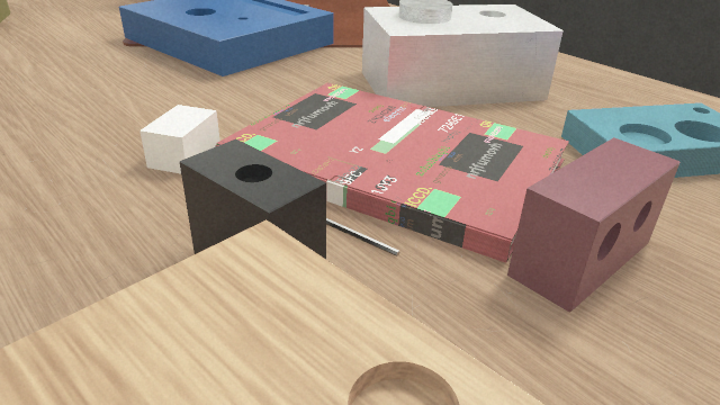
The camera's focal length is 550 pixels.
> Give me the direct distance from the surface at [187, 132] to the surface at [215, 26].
207mm
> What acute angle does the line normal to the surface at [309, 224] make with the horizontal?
0 deg
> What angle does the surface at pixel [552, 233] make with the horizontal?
90 deg
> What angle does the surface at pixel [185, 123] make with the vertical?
90 deg
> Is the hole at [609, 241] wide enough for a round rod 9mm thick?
yes
